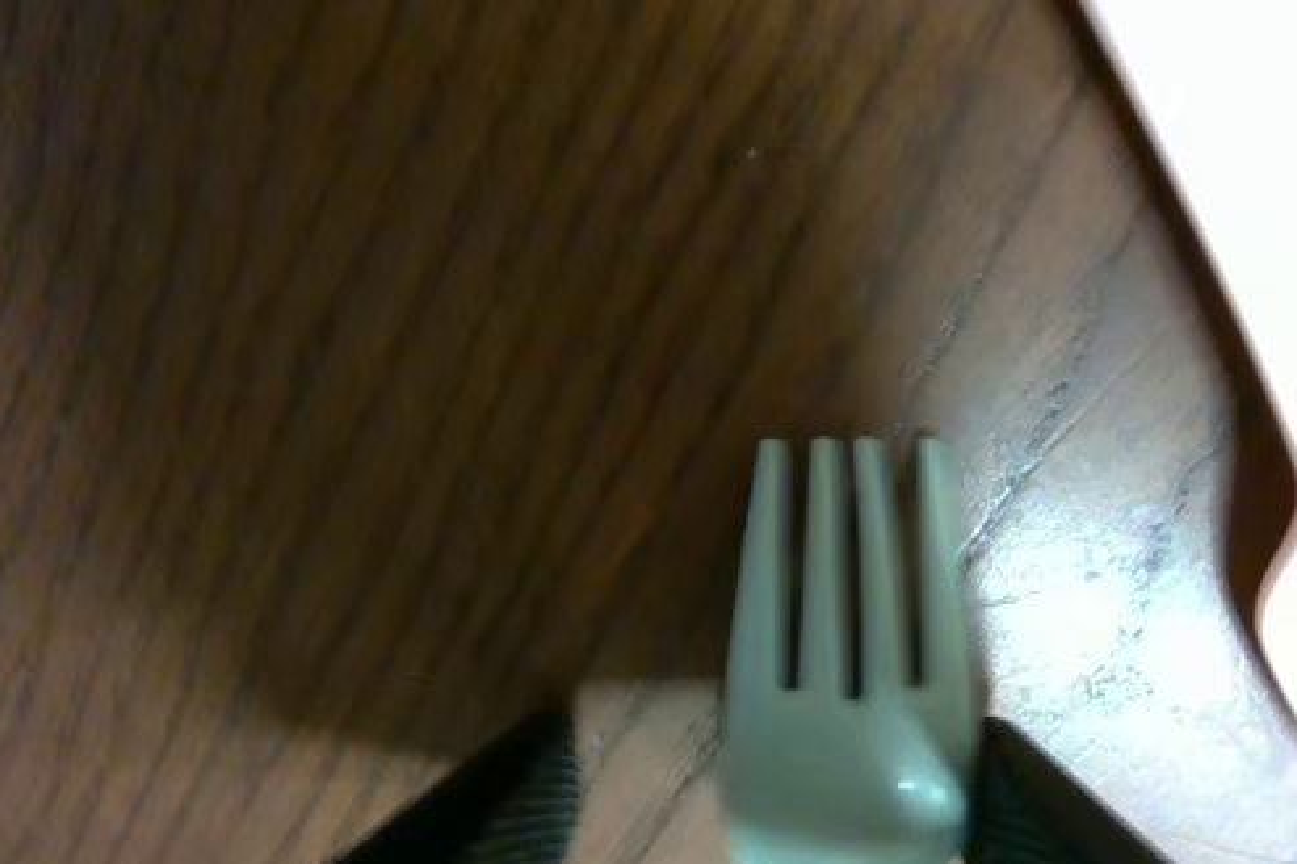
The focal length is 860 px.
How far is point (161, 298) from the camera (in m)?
0.077
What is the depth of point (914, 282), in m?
0.078
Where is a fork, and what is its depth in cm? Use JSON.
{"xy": [844, 762], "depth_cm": 8.1}
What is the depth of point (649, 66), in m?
0.071
